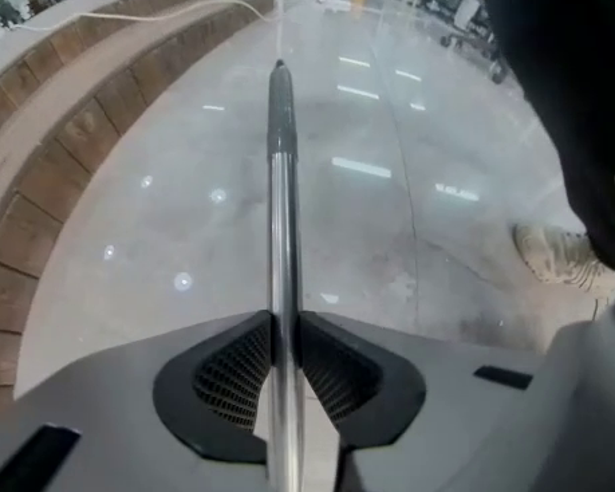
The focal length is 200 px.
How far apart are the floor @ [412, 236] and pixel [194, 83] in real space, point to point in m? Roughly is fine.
0.46 m.
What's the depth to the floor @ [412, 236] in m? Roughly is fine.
0.25 m.
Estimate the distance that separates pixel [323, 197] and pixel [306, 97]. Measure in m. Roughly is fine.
0.22 m.
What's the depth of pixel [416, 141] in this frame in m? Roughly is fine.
0.32 m.
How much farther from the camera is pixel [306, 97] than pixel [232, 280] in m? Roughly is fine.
0.12 m.
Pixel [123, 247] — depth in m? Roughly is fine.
0.17 m.
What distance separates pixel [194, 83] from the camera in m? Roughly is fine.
0.28 m.
